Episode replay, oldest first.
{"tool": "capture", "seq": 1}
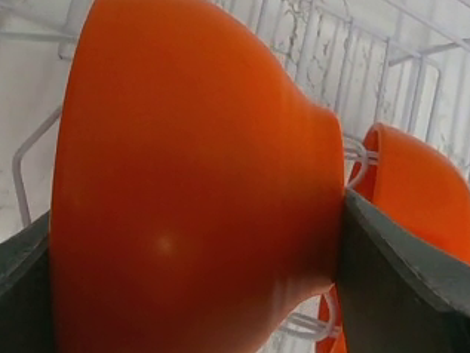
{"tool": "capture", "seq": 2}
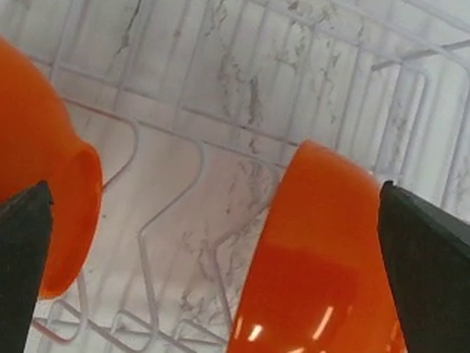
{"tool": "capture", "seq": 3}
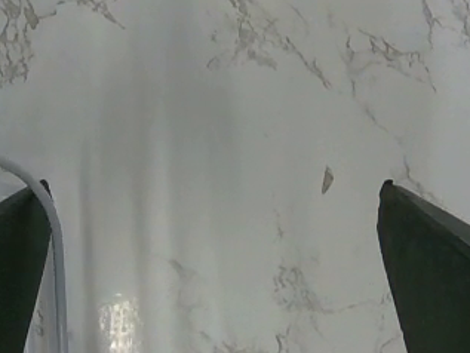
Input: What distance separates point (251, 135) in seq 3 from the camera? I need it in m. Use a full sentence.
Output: Point (251, 135) in seq 3 is at a depth of 0.264 metres.
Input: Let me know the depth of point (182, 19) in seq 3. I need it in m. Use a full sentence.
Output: By my estimate, point (182, 19) in seq 3 is 0.254 metres from the camera.
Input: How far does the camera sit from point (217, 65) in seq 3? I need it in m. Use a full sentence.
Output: Relative to the camera, point (217, 65) in seq 3 sits at a depth of 0.259 metres.
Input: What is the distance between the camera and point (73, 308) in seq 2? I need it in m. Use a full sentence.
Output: The z-distance from the camera to point (73, 308) in seq 2 is 0.282 metres.
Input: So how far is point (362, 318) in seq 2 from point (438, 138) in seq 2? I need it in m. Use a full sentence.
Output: As the crow flies, point (362, 318) in seq 2 to point (438, 138) in seq 2 is 0.188 metres.
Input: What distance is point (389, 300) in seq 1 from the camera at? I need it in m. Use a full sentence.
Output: The distance from the camera to point (389, 300) in seq 1 is 0.098 metres.
